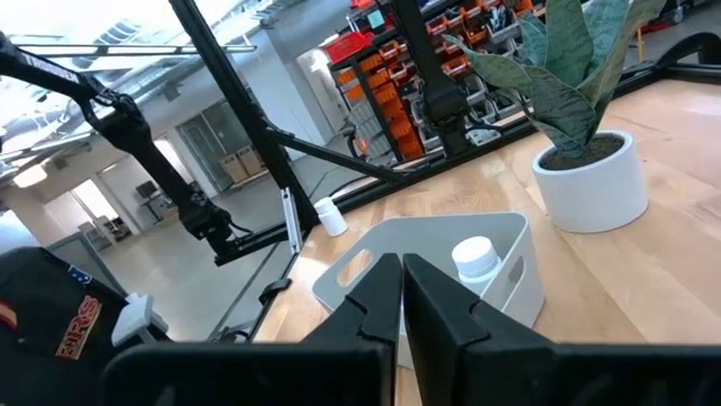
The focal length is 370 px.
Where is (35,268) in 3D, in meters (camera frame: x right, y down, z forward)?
(-1.070, 0.211, 1.172)

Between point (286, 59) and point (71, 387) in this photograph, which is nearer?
point (71, 387)

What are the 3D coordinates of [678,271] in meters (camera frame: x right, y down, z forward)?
(0.254, 0.054, 0.287)

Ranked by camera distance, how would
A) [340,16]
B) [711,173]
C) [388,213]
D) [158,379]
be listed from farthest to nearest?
[340,16] > [388,213] > [711,173] > [158,379]

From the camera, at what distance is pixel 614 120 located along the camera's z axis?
59.8 centimetres

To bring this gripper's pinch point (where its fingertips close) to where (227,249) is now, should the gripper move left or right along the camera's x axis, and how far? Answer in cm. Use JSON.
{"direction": "left", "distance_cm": 36.4}

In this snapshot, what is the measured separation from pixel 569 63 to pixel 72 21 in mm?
4619

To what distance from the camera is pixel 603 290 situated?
305 mm

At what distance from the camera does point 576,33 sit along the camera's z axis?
0.324 metres

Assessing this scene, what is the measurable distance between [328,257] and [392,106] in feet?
9.183

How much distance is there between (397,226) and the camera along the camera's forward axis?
17.84 inches

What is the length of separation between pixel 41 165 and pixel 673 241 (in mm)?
6035

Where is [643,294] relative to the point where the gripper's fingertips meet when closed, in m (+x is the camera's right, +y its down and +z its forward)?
(0.212, 0.053, 0.174)

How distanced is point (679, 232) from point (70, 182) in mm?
5928

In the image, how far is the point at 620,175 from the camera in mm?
348

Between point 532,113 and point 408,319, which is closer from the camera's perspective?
point 408,319

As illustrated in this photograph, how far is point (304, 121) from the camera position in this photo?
5256 mm

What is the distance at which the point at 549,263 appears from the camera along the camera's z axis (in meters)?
0.368

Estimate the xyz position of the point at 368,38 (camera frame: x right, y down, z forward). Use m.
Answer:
(0.059, -1.440, 3.141)

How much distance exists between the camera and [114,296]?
1.290 meters

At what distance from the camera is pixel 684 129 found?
47.3cm

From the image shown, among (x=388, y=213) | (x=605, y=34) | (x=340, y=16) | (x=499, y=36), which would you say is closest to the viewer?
(x=605, y=34)

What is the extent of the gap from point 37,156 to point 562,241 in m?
5.841

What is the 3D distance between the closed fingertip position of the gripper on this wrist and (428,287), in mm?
30

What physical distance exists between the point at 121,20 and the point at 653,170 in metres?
4.830

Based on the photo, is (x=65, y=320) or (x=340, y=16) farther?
(x=340, y=16)

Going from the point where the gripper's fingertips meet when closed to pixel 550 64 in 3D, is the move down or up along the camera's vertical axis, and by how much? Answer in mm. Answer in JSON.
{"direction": "up", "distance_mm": 153}
